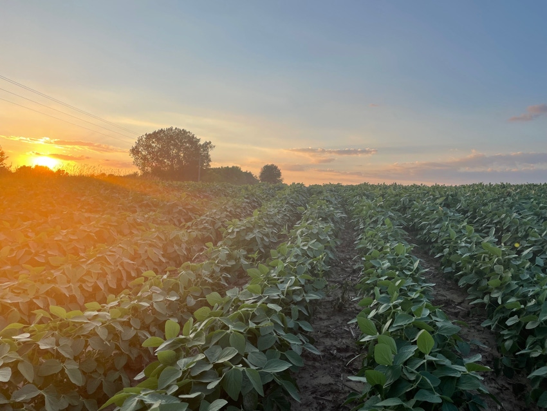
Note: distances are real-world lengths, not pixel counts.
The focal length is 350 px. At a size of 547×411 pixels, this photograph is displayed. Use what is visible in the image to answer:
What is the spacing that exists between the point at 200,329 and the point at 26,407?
1436 millimetres

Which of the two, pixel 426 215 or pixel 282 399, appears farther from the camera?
pixel 426 215

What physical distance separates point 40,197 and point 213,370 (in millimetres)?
10422

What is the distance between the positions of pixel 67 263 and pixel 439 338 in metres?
4.34

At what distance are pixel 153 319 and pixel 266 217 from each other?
175 inches

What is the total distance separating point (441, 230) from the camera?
686 cm

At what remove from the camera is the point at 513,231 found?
750 cm

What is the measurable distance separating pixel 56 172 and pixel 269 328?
59.5ft

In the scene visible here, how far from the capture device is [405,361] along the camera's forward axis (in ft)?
6.87

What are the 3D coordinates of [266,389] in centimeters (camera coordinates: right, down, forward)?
(-5, 129, 250)

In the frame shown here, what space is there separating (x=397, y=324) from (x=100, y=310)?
8.75 ft

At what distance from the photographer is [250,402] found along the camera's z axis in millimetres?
2062

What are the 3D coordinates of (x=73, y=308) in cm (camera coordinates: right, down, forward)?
(-237, 121, 419)

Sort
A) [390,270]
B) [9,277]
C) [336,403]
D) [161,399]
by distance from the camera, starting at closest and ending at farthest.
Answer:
[161,399], [336,403], [390,270], [9,277]

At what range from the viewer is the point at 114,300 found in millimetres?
3688

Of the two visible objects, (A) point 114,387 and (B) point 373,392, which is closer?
(B) point 373,392

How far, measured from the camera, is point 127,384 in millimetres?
2977

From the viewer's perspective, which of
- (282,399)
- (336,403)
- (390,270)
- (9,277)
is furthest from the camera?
(9,277)

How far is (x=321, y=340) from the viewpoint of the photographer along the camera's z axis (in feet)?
12.7

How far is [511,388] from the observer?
3.39 m

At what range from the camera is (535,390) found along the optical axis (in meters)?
2.97

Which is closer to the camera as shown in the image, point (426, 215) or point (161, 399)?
point (161, 399)

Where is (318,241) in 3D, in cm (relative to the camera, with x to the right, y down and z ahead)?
(74, 59, 579)
